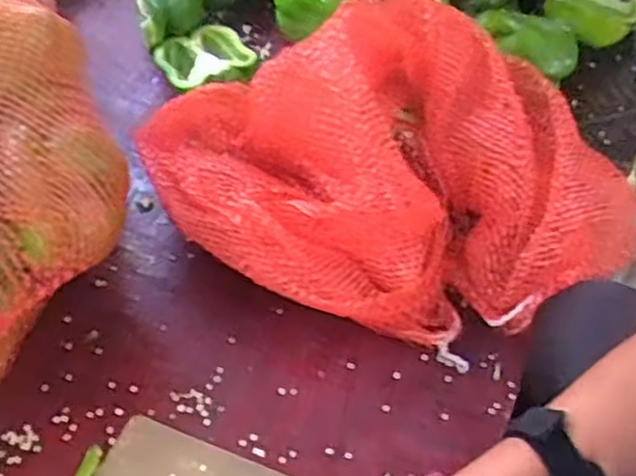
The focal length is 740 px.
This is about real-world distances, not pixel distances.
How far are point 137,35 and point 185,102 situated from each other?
242mm

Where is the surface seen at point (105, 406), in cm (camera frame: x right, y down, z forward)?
(-15.0, 11.9, 52.7)

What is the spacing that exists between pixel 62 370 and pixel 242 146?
23.1 centimetres

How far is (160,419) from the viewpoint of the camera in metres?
0.522

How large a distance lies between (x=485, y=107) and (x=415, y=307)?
17.5 centimetres

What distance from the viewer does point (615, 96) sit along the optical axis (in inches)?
30.86

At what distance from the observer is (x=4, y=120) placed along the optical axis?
443mm

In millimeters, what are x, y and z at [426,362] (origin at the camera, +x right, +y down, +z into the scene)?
(82, 94, 554)

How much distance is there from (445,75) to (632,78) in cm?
32.7

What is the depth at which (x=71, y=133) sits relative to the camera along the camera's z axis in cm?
46.3

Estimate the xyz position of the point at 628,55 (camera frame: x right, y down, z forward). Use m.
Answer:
(0.331, -0.194, 0.788)

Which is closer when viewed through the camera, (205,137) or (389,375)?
(389,375)

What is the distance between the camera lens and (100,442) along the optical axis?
0.507 meters

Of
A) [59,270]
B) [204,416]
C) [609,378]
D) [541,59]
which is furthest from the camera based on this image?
[541,59]

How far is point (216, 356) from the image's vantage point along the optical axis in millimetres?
555

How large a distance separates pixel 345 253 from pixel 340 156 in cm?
7.1

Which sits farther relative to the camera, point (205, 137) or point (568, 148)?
point (205, 137)

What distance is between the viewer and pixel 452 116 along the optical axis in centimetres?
58.7

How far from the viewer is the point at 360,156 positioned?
0.512 meters

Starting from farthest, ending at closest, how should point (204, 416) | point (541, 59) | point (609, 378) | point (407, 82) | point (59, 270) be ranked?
point (541, 59) → point (407, 82) → point (204, 416) → point (59, 270) → point (609, 378)

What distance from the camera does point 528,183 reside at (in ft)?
1.809

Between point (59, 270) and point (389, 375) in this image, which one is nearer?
point (59, 270)

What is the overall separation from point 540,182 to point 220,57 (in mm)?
351
